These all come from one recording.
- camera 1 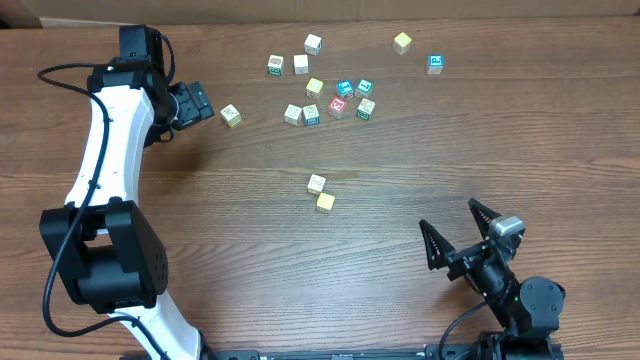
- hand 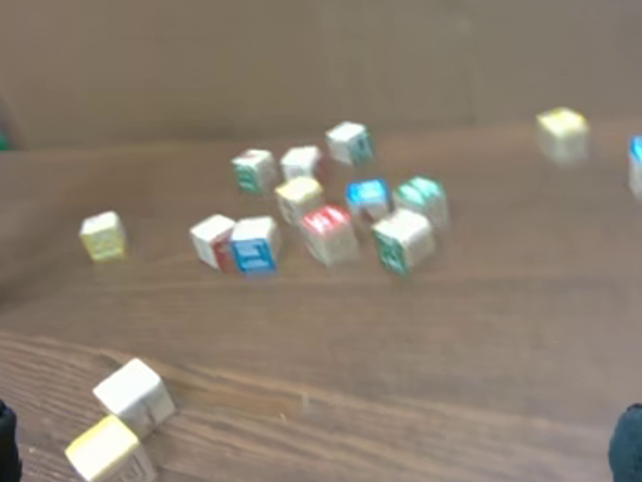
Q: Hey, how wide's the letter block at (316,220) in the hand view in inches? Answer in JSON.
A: {"value_in": 1.5}
